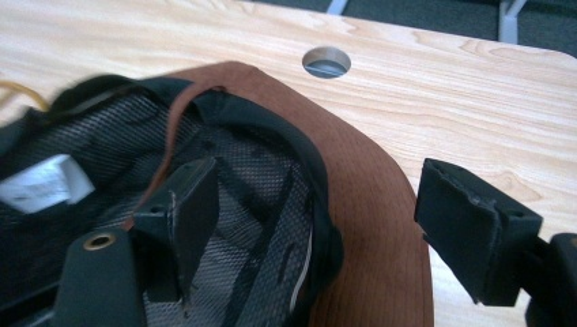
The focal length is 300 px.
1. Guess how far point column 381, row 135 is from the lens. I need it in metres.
0.257
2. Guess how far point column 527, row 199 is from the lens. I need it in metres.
0.223
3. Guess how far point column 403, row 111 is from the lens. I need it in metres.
0.272
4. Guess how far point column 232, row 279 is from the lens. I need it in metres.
0.184
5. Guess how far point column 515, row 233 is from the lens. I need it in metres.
0.065
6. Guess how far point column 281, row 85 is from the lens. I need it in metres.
0.287
